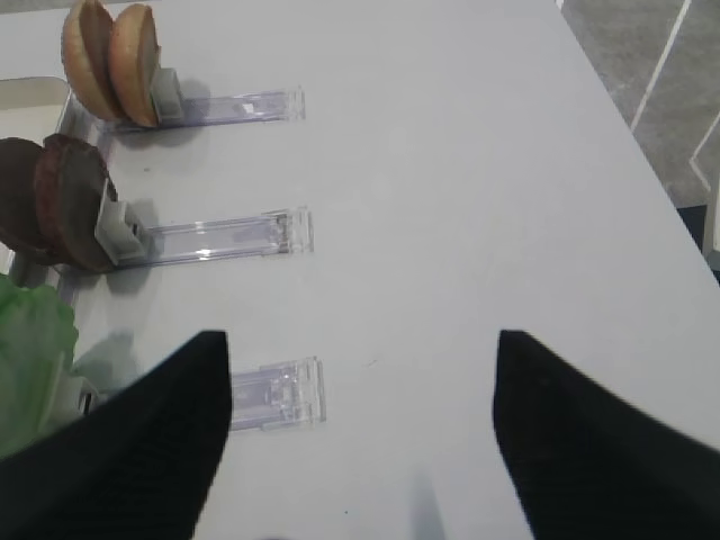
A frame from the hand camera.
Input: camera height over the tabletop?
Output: The camera is at 322 millimeters.
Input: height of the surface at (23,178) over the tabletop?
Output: Its height is 71 millimeters.
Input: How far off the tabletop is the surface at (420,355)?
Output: It's 0 millimeters up.
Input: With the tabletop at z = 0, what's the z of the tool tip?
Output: I'd estimate 208 millimeters.
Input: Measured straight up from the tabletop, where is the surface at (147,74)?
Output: Its height is 57 millimeters.
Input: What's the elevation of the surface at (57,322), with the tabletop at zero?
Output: It's 50 millimeters up.
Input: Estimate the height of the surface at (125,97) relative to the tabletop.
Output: It's 52 millimeters up.
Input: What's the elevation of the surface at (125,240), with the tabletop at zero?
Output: It's 25 millimeters up.
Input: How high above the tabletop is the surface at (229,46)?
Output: Its height is 0 millimeters.
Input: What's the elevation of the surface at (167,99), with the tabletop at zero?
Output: Its height is 24 millimeters.
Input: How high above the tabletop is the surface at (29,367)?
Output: It's 66 millimeters up.
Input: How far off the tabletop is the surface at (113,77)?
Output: It's 64 millimeters up.
